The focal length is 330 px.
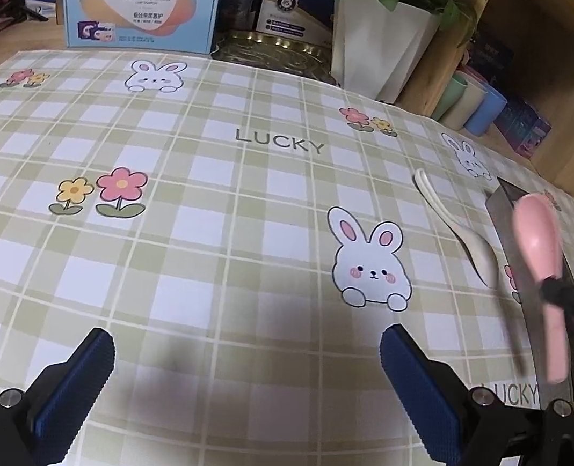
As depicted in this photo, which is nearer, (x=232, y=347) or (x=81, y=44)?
(x=232, y=347)

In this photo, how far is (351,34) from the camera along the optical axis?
1.372 feet

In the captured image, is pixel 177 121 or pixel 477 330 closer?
pixel 477 330

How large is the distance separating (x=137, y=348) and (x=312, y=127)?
0.29m

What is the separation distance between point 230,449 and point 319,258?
0.15m

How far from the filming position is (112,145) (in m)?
0.26

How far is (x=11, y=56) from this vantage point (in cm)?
38.7

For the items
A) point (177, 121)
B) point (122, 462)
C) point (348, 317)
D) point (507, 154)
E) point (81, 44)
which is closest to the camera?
point (122, 462)

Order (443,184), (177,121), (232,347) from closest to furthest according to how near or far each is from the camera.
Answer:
(232,347) < (177,121) < (443,184)

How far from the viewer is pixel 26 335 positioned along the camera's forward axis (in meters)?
0.14

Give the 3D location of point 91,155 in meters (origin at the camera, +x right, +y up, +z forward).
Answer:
(-0.168, 0.068, 0.246)

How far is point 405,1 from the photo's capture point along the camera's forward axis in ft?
1.13

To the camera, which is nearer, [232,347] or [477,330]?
[232,347]

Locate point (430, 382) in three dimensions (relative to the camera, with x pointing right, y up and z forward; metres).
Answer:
(0.040, -0.040, 0.078)

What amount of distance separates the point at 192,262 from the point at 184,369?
7.3cm

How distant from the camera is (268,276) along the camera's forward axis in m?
0.22

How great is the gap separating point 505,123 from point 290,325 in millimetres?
801

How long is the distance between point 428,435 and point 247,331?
5.43 inches

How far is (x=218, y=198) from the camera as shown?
0.25m

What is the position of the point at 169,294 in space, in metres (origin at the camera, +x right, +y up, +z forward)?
(-0.073, -0.038, 0.194)

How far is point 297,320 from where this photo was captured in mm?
209

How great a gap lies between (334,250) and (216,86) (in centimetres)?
25.0

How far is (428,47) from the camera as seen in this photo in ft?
1.46
